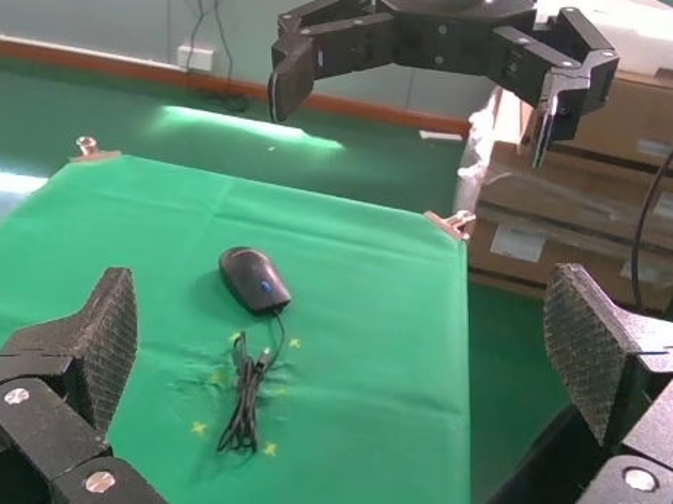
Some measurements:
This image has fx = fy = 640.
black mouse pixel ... (254,279)
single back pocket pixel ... Single back pocket not visible
